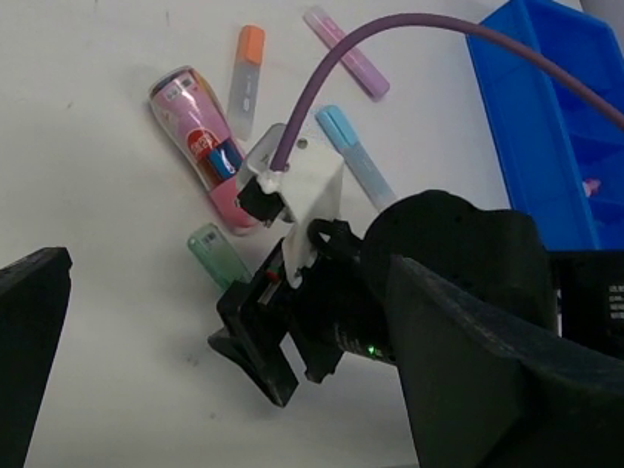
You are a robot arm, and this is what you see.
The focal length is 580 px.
> I'd like the distance from the camera to the point at (611, 175).
[A] 789 mm
[B] 1205 mm
[C] 338 mm
[D] 516 mm
[A] 789 mm
> Is it the point at (226, 49) or the point at (418, 101) that's closer to the camera?
[A] the point at (418, 101)
[B] the point at (226, 49)
[B] the point at (226, 49)
> How much distance separates the camera from the point at (191, 443)?
[A] 782 mm
[B] 398 mm
[B] 398 mm
> Checking: how far is the point at (549, 126) from my camera right now?
[A] 653 mm
[B] 170 mm
[C] 333 mm
[D] 1280 mm
[A] 653 mm
> How far does the point at (226, 162) lie from the point of view of this shot?
[A] 271 mm
[B] 168 mm
[C] 437 mm
[C] 437 mm
> Can you tell how far the point at (466, 248) is from the camera?
[A] 371 mm
[B] 241 mm
[B] 241 mm
> Work out how far the point at (549, 126) is from the point at (418, 101).
[A] 339 mm
[B] 91 mm
[C] 218 mm
[D] 141 mm
[D] 141 mm
